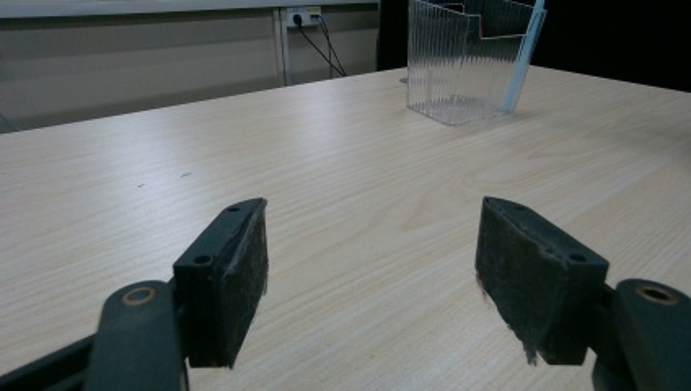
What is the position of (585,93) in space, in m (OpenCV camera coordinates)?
(0.321, -0.137, 0.469)

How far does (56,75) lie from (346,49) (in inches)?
45.10

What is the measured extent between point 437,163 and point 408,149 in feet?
0.117

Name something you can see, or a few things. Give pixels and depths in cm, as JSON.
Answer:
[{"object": "container", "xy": [460, 67], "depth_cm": 32.8}, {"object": "blue strip", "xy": [523, 54], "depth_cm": 35.5}]

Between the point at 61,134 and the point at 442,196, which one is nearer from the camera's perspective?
the point at 442,196

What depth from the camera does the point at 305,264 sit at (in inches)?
7.43

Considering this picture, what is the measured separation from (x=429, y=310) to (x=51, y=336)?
0.165 meters

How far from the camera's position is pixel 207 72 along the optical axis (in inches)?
56.74

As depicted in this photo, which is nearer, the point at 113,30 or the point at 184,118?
the point at 184,118

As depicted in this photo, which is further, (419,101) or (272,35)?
(272,35)

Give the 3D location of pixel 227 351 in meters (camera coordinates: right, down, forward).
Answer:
(-0.024, 0.031, 0.071)

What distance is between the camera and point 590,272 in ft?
0.216

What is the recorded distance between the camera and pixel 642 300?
0.202ft

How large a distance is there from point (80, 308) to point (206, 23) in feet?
4.763

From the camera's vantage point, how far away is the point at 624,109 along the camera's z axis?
40.9 cm

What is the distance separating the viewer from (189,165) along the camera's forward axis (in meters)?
0.290

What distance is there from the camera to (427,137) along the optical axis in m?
0.339

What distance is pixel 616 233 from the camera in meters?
0.212
